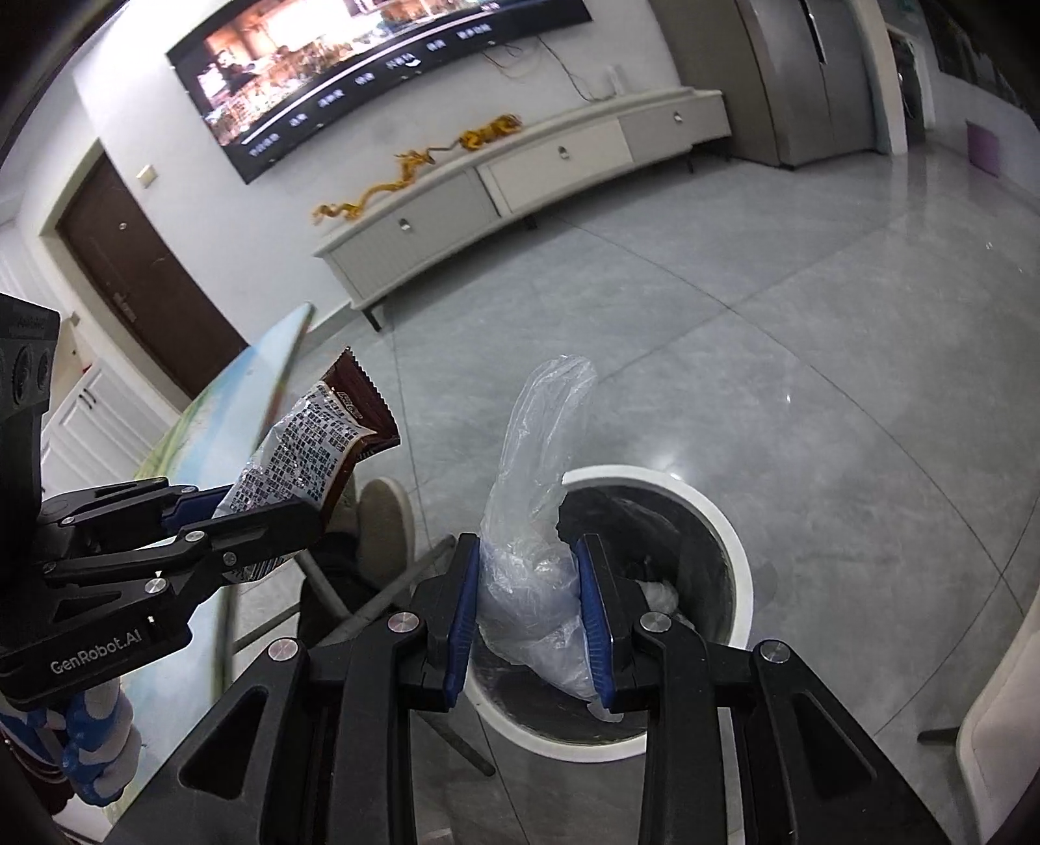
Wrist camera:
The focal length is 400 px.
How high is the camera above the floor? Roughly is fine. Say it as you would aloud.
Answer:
fifty-six centimetres
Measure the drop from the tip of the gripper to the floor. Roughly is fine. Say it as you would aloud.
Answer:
forty-four centimetres
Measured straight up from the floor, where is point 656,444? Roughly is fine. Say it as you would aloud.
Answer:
zero centimetres
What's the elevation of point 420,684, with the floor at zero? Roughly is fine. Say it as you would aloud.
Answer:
forty-nine centimetres
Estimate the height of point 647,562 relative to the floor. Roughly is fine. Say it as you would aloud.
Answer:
fourteen centimetres
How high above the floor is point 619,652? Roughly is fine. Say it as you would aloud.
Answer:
forty-seven centimetres
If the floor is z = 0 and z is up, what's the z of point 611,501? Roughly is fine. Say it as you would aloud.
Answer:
twenty-four centimetres
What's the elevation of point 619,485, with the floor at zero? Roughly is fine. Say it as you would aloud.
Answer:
twenty-six centimetres
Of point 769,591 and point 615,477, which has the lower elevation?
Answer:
point 769,591
